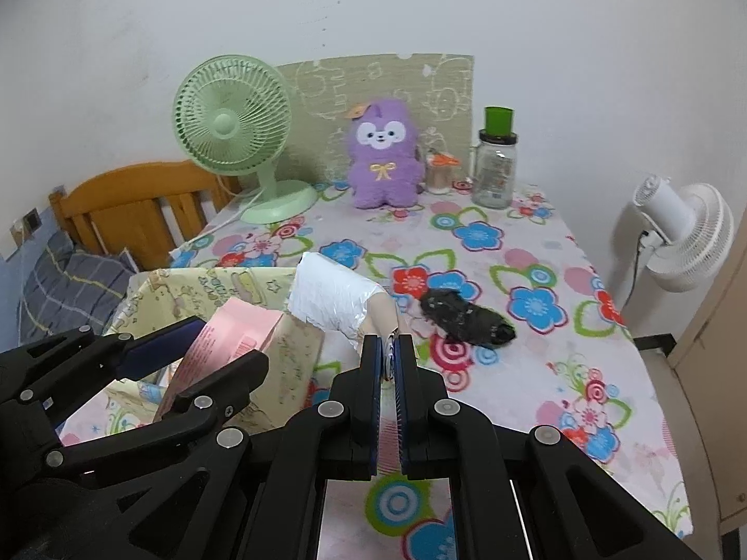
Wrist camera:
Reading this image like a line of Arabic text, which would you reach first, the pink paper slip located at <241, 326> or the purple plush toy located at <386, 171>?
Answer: The purple plush toy.
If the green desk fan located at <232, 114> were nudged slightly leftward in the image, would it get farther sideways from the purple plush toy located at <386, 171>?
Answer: Yes.
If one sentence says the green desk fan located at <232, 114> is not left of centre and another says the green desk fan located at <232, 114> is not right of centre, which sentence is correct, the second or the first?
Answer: The second.
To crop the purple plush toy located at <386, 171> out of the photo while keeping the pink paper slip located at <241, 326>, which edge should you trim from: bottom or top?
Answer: Top.
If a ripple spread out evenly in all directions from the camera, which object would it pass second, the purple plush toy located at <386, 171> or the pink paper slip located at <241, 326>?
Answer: The purple plush toy.
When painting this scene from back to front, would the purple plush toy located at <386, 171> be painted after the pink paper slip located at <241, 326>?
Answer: No.
